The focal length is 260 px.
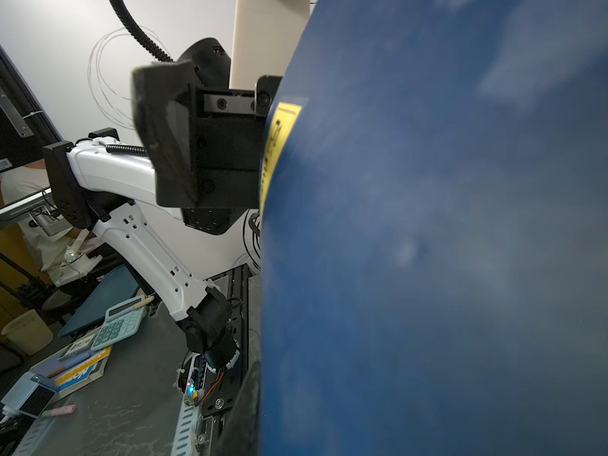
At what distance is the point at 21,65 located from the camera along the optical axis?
1.607ft

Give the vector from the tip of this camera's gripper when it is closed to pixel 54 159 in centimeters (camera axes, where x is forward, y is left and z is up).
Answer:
(19.0, 29.7, 12.9)

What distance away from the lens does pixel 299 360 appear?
64mm

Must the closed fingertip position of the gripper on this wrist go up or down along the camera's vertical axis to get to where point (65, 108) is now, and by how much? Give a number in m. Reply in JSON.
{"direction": "up", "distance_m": 0.310}

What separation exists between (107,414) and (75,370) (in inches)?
7.91

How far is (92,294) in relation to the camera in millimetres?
915

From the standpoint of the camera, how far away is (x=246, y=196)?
0.15m

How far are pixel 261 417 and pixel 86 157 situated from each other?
0.36 meters

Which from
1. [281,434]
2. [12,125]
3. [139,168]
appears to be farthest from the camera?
[12,125]

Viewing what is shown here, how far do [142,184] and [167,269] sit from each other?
0.16 meters

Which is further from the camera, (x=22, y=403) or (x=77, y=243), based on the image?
(x=77, y=243)

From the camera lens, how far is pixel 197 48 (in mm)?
194

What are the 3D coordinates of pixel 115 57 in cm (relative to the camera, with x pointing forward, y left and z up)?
(52.8, 42.3, 35.8)

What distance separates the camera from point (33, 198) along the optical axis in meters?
0.64

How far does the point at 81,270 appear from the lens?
1.10 meters

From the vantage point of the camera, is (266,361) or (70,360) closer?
(266,361)

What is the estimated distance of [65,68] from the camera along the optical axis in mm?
512

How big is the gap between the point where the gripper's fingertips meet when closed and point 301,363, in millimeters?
37

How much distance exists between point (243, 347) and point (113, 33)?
0.69m

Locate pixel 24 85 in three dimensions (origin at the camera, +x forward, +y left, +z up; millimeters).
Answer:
(501, 617, 295)

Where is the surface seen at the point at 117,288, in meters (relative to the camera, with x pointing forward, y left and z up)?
(0.894, 0.703, -0.213)

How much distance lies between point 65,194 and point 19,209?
1.861 ft

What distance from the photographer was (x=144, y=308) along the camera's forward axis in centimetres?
70.8

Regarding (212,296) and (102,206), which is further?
(212,296)

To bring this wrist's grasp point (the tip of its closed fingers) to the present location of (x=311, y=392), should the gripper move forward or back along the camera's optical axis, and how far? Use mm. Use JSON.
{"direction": "back", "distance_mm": 35}

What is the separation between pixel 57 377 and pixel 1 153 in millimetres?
547

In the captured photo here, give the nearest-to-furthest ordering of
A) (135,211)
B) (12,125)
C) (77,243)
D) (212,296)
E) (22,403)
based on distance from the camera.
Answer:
1. (135,211)
2. (212,296)
3. (22,403)
4. (12,125)
5. (77,243)
